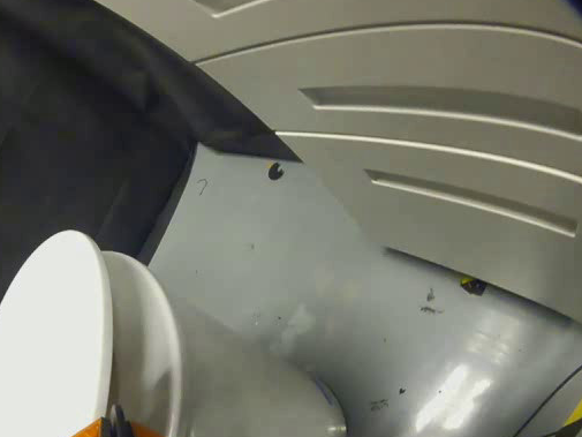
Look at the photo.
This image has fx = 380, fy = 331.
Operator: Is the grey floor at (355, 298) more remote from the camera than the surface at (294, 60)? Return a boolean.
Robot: True
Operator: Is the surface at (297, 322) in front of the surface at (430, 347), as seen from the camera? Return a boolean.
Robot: False
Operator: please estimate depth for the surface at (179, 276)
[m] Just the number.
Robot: 0.975
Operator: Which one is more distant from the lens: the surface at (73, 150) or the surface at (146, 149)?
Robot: surface at (146, 149)
